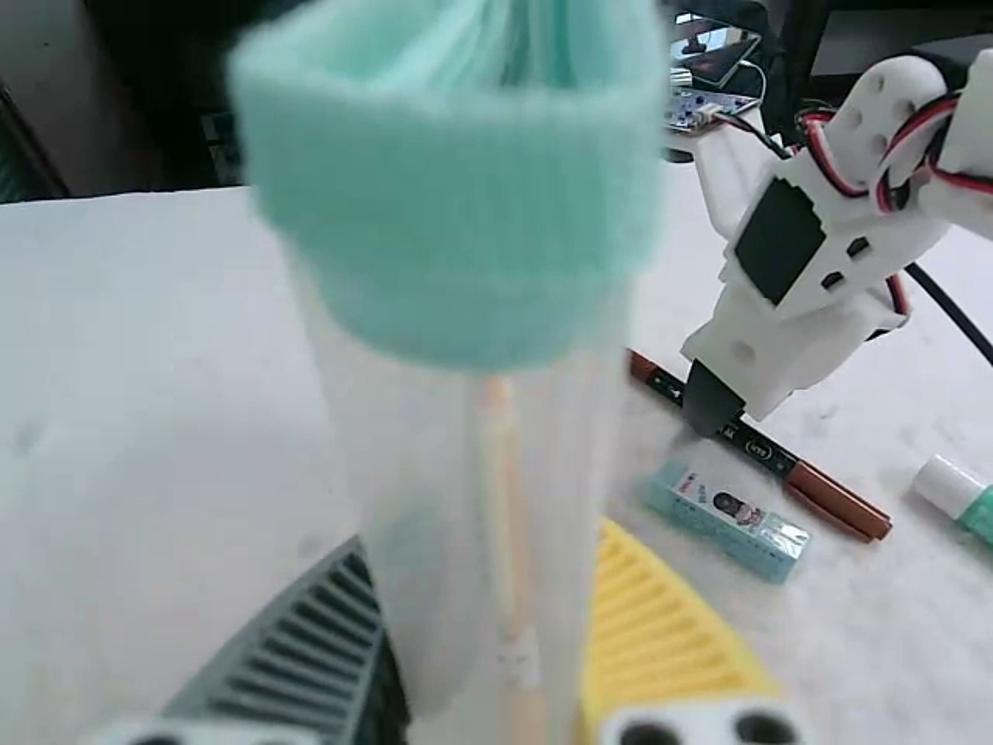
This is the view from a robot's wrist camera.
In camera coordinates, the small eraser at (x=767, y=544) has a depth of 26 cm.
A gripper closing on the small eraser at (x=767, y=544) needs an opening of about 2 cm.
